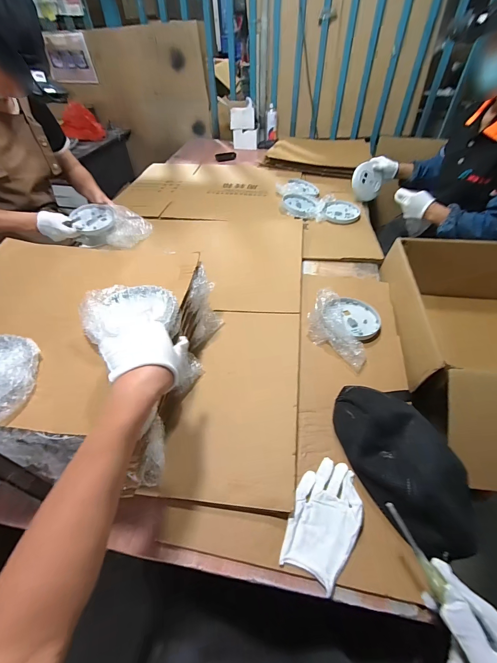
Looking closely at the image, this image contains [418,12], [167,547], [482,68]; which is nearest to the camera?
[167,547]

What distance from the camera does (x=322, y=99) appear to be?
1506mm

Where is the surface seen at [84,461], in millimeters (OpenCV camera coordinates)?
(-165, 130, 307)

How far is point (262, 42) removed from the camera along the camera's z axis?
136.0 cm

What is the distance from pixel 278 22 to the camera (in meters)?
1.310

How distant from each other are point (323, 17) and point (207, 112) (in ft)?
2.199

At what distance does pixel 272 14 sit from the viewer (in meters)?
1.292

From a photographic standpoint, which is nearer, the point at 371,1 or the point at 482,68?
the point at 482,68

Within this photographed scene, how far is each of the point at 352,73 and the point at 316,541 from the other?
1878 millimetres

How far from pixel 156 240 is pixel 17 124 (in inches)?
18.88

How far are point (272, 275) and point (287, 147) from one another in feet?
2.993

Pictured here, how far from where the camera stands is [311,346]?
26.57 inches

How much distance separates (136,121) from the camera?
5.611 ft

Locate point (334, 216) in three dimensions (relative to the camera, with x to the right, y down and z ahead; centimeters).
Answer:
(30.6, -40.9, 105.0)

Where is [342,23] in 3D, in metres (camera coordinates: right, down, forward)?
(0.415, -1.361, 1.294)

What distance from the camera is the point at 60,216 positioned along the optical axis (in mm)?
895

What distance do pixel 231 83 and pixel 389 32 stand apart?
74.9cm

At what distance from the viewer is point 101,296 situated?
531mm

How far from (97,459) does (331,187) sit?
1223 millimetres

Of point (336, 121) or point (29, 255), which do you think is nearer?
point (29, 255)

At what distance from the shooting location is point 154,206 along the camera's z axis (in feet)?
3.665

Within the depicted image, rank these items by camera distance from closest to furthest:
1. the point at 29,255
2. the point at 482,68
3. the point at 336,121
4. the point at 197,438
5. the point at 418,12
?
the point at 197,438, the point at 29,255, the point at 482,68, the point at 418,12, the point at 336,121

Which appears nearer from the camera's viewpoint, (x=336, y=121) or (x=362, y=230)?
(x=362, y=230)
